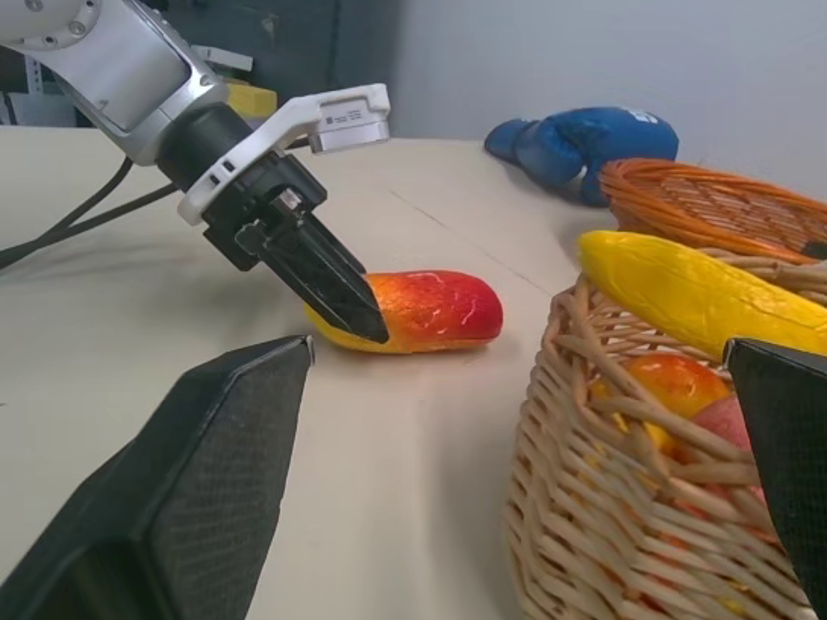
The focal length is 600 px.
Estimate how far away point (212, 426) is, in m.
0.065
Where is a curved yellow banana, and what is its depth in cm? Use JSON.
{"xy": [691, 296], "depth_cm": 22.8}
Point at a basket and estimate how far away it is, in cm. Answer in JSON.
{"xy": [655, 576], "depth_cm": 16.1}
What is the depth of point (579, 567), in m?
0.176
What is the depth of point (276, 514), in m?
0.085
